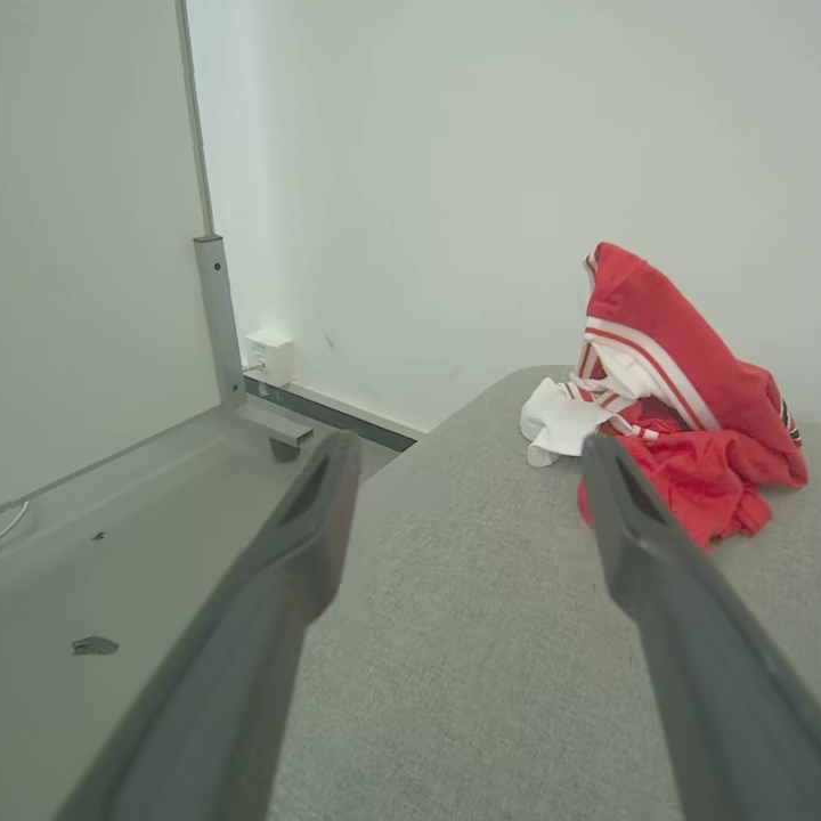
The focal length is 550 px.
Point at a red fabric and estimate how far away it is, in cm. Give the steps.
Position in the image: (705, 465)
Edges: (594, 269), (770, 512)
Span in pixels = √((770 − 594)² + (512 − 269)²) = 300 px
Real span ≈ 18.7 cm
Depth = focal length × real span ÷ span in pixels = 550 × 18.7 ÷ 300 = 34.3 cm
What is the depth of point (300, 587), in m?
0.080
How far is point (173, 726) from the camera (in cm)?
5.7
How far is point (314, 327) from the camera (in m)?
1.033
